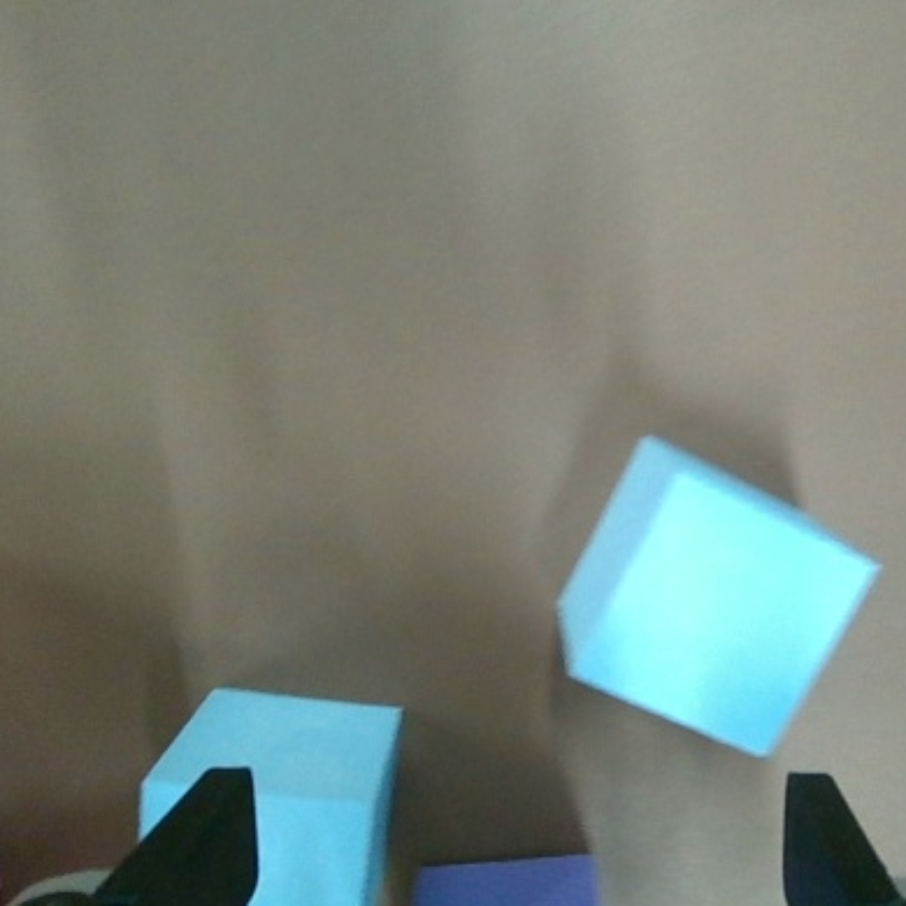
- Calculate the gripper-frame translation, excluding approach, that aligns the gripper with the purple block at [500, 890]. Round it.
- 1 inch left and 3 inches down
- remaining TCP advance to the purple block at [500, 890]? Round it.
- 5 inches
